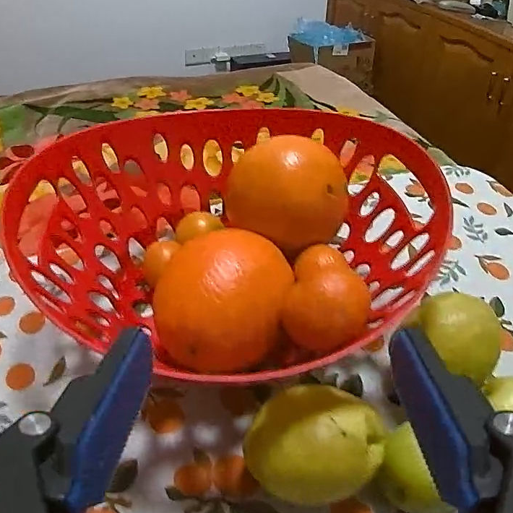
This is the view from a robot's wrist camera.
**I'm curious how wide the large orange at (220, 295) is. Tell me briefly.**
It's about 0.064 metres across.

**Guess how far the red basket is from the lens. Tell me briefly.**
Roughly 0.303 metres.

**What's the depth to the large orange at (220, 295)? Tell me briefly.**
That's 0.211 metres.

